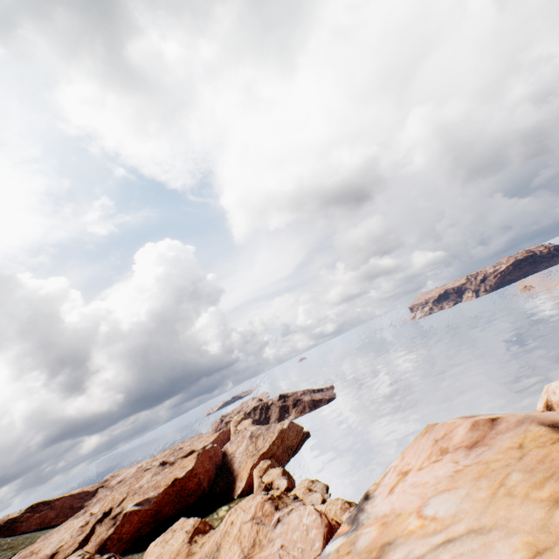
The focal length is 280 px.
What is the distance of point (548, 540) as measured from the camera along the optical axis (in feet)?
6.80

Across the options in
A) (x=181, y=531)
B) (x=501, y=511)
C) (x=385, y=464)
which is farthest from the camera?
(x=385, y=464)

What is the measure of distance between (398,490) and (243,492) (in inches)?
2776

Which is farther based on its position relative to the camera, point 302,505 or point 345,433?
point 345,433

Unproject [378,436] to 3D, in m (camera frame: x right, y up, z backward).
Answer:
(21.69, -34.30, -61.16)

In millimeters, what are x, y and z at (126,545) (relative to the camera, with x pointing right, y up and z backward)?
(-26925, -46716, -49094)

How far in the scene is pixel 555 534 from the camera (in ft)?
6.78

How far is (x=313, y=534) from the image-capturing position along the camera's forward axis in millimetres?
30641

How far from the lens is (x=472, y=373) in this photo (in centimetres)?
6994

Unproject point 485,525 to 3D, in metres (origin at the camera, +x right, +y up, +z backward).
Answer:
(1.97, -2.35, -2.67)

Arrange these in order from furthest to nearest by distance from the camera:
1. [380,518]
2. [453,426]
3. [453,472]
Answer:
[453,426] → [380,518] → [453,472]

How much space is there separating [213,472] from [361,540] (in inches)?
3357

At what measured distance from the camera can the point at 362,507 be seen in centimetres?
559

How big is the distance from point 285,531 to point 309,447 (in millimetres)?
44228

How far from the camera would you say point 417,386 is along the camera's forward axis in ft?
259

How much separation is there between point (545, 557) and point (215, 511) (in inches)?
2808

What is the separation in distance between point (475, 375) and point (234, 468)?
64297 mm

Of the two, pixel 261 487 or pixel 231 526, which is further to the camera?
pixel 261 487

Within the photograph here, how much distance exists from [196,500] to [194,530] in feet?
86.4

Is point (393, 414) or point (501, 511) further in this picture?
point (393, 414)

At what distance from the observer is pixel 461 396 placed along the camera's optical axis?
2402 inches

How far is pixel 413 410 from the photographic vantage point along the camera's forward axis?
214 feet

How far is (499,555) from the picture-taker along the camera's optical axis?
88.5 inches
